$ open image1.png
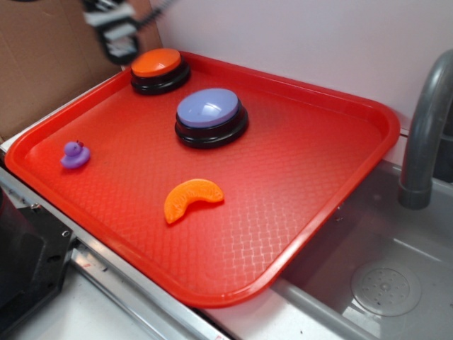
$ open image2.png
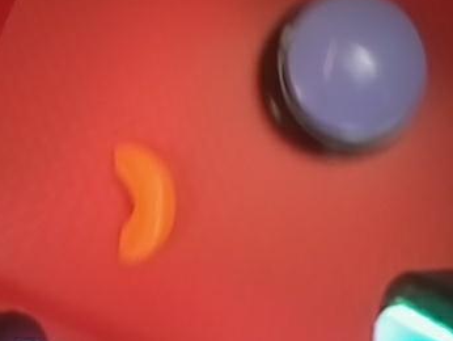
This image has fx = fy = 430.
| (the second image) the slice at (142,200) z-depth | 22.2 cm. |
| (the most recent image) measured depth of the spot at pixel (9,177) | 22.2 cm. |
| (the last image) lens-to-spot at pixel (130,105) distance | 23.0 cm. |
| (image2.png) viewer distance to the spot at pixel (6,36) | 22.5 cm. |
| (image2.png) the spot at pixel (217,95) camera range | 23.5 cm. |
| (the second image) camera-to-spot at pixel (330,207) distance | 23.9 cm. |
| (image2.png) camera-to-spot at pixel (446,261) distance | 24.5 cm. |
